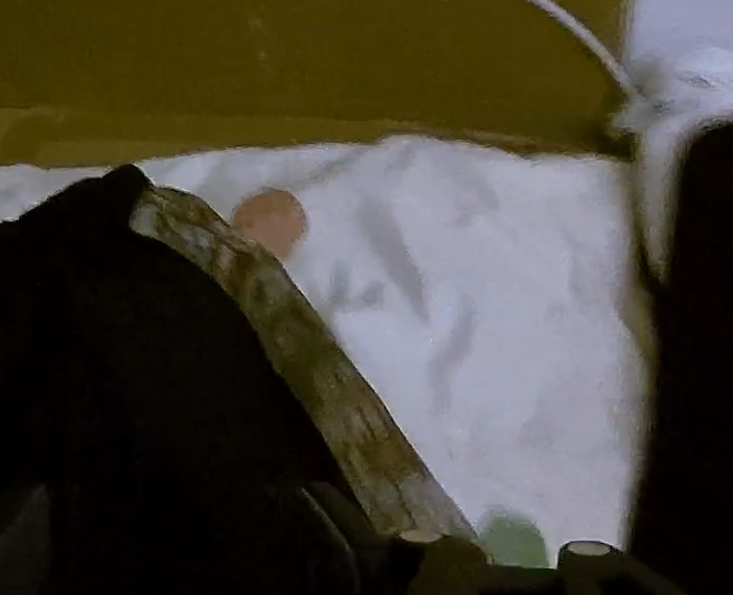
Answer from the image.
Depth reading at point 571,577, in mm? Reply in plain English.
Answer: That's 86 mm.
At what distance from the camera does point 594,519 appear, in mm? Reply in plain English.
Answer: I'd estimate 319 mm.
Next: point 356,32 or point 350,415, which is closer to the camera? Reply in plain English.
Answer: Should be point 350,415.
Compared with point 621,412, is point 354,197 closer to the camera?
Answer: no
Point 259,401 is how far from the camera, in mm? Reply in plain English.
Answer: 332 mm from the camera.
